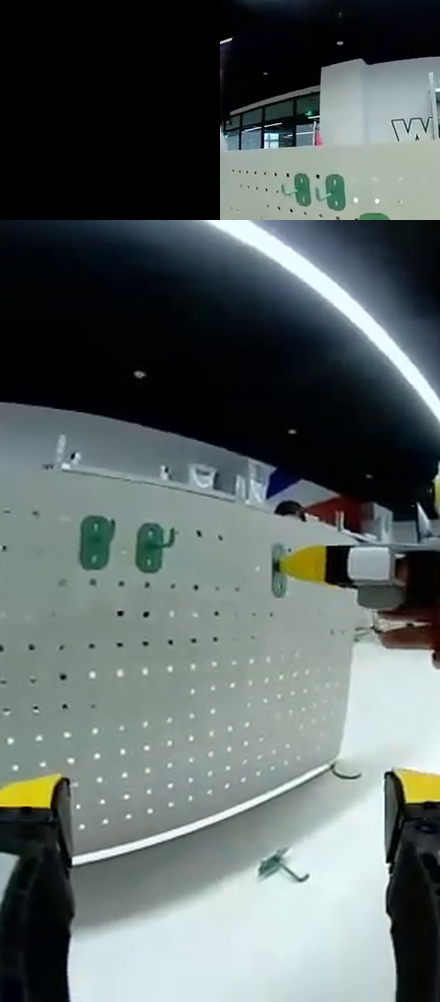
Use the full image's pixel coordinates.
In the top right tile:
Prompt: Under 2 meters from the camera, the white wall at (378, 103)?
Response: no

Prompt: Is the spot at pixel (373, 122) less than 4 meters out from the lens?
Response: yes

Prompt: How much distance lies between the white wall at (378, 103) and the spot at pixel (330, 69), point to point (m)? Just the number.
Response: 0.98

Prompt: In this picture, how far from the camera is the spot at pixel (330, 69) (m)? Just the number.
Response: 3.16

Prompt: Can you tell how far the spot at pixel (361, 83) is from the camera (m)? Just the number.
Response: 2.84

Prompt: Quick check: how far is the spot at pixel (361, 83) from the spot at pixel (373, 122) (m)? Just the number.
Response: 0.60

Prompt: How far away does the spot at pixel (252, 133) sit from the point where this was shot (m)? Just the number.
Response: 4.62

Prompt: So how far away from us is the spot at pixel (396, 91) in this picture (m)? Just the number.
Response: 2.74

